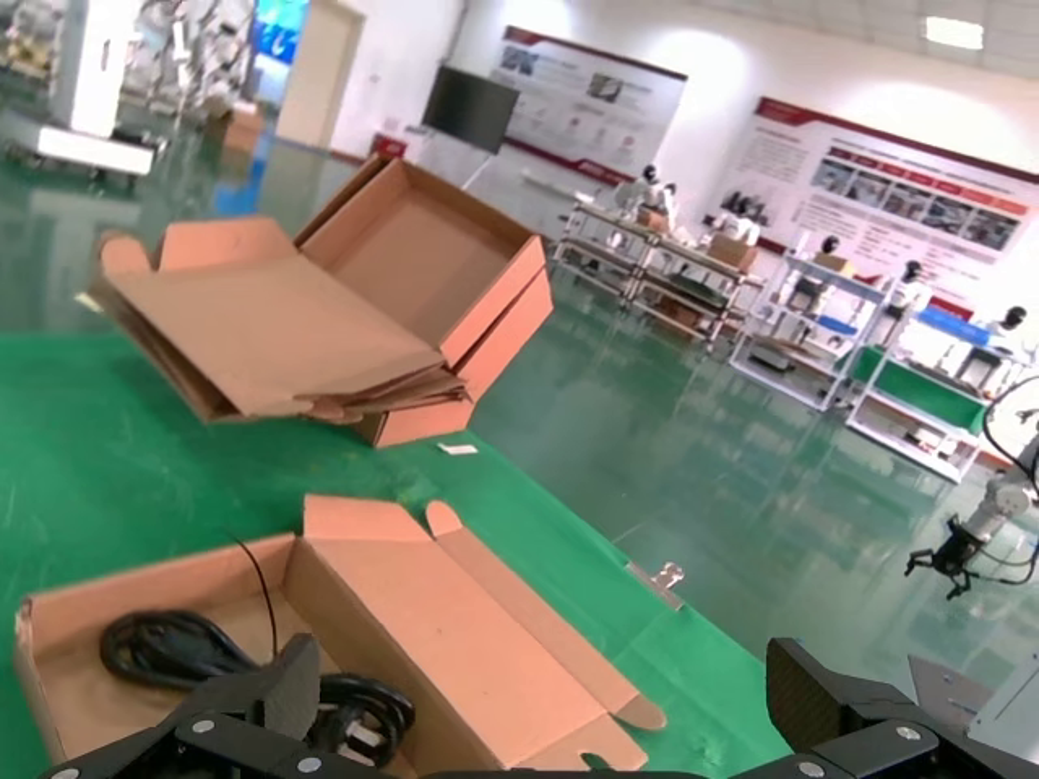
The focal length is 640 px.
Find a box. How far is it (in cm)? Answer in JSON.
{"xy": [409, 292], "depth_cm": 78.2}
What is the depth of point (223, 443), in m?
0.648
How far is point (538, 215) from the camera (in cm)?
689.0
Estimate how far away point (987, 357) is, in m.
4.301
